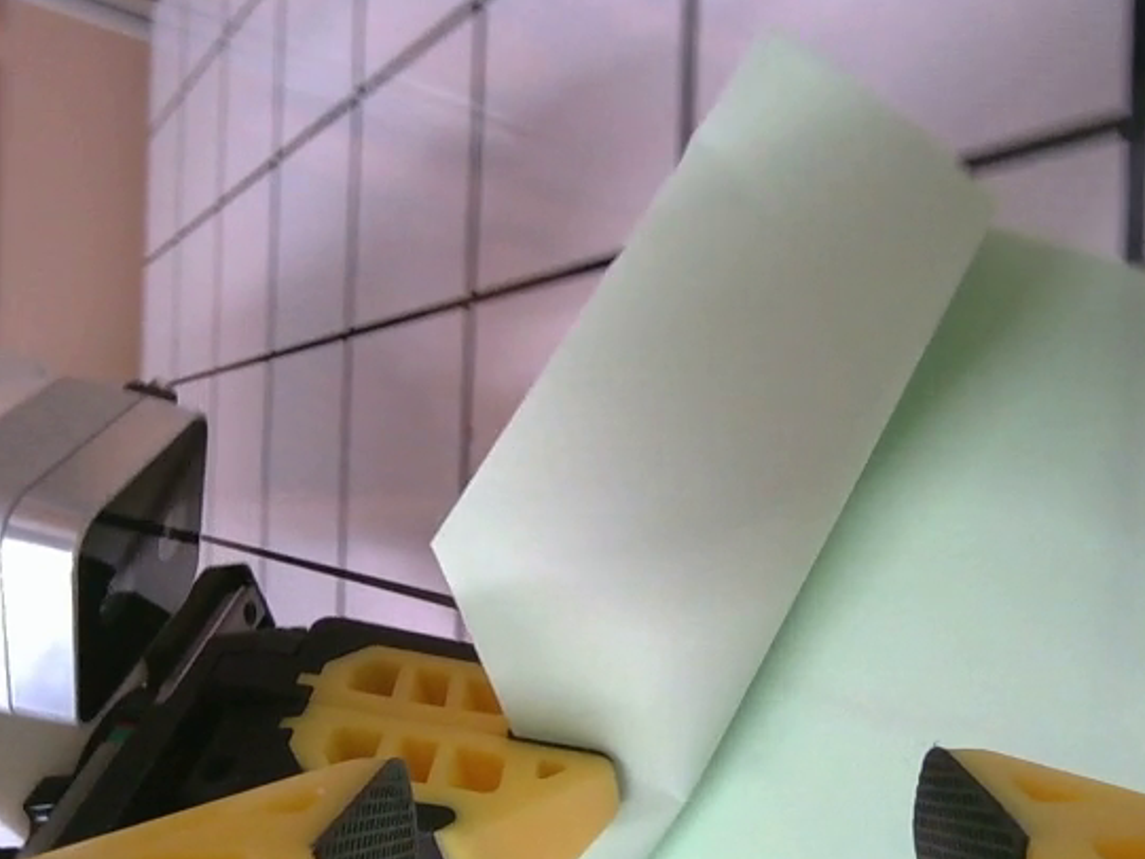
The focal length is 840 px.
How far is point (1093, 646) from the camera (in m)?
0.13
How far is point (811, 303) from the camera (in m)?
0.13
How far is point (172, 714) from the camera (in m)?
0.16
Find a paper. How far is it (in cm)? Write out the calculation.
Position in the image: (631, 544)
Opposite edges: (530, 393), (818, 550)
Size in the image = sqrt((818 - 530)^2 + (550 - 393)^2) = 328 px
Real size ≈ 5.6 cm
Distance = focal length * real size / size in the image = 840 * 5.6 / 328 = 14.3 cm
